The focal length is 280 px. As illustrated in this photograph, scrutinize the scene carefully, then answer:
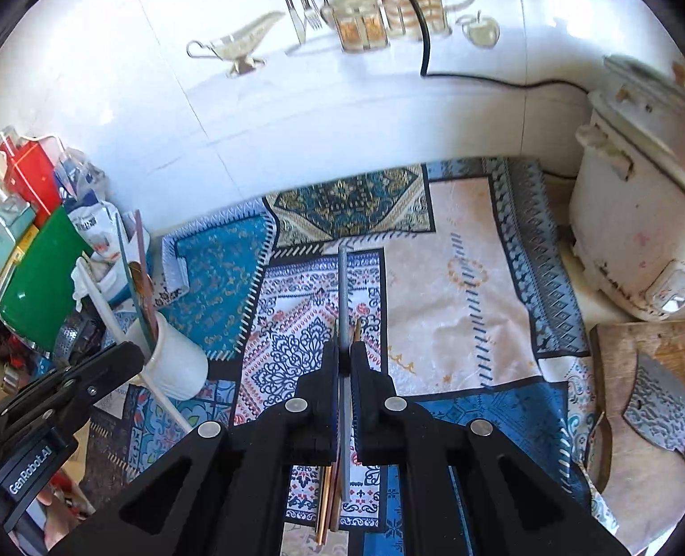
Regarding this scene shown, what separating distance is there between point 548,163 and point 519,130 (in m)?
0.08

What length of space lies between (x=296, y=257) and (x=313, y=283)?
0.06 meters

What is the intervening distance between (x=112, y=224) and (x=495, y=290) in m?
0.58

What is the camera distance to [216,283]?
0.40 meters

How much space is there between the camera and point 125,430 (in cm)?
27.5

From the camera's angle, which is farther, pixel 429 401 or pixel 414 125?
pixel 414 125

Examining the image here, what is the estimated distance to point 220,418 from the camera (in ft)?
0.88

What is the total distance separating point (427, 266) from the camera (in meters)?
0.32

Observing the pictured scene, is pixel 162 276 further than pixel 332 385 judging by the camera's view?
Yes

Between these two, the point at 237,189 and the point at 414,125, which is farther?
the point at 237,189

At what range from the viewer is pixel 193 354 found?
295 millimetres

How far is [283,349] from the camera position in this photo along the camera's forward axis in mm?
309

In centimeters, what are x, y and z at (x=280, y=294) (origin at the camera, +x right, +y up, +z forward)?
(-8.2, -2.1, 35.7)

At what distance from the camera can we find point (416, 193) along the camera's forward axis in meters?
0.37

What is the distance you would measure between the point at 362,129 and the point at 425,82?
103 millimetres

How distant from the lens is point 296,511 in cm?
19.3

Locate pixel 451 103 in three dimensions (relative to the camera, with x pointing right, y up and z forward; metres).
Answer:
(0.135, 0.215, 0.272)
